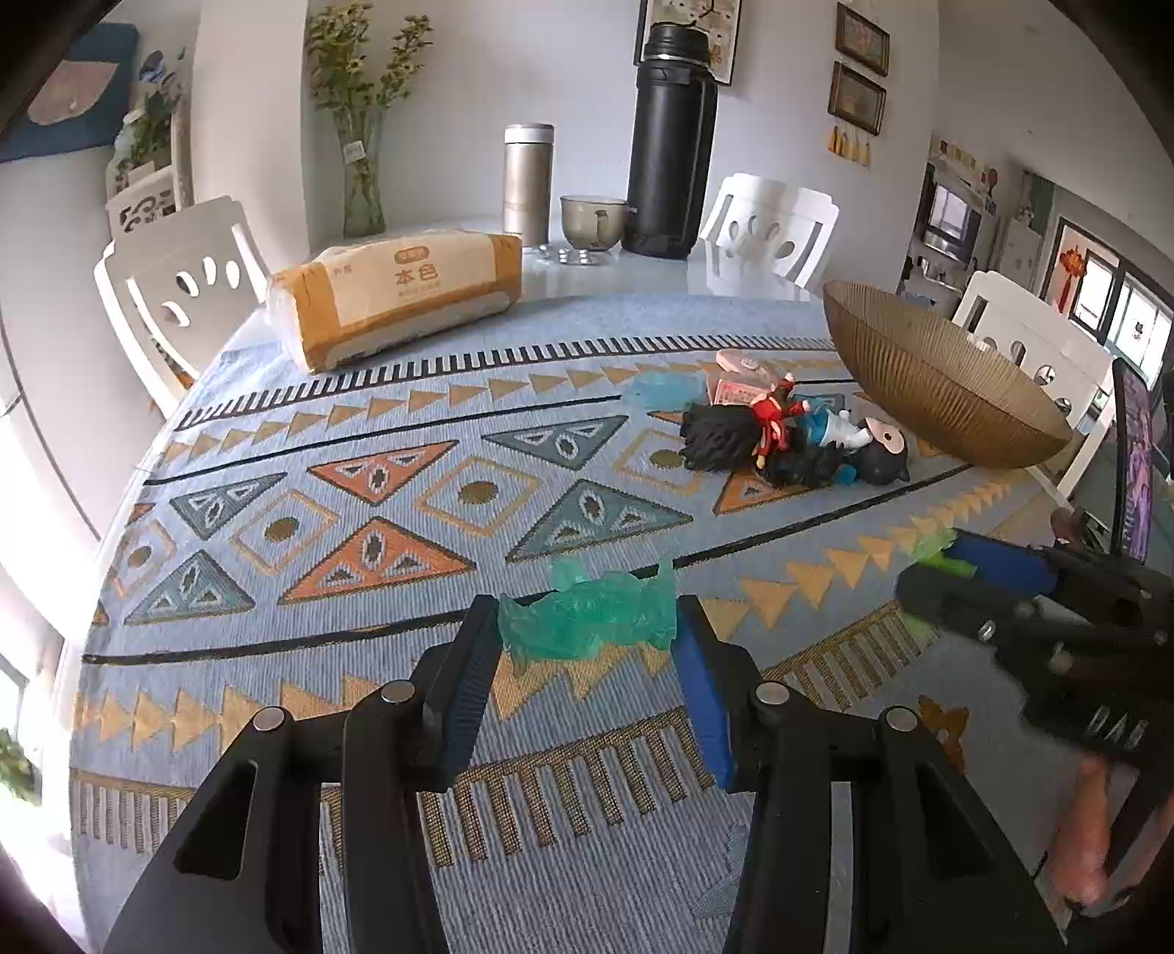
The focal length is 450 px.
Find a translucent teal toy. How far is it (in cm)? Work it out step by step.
Position in the image: (580, 632)
Opposite edges: (498, 615), (676, 600)
Size in pixels = sqrt((676 - 498)^2 + (615 - 600)^2) = 179 px
Real size ≈ 4.6 cm
Depth = focal length * real size / size in pixels = 450 * 4.6 / 179 = 11.6 cm
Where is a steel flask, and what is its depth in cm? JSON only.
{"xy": [529, 184], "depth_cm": 51.3}
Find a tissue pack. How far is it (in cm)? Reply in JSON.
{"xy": [397, 294], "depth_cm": 28.8}
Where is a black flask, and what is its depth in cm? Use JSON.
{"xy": [672, 140], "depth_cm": 47.6}
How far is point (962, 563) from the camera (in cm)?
13.2
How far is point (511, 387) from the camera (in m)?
0.28
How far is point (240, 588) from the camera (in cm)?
15.1
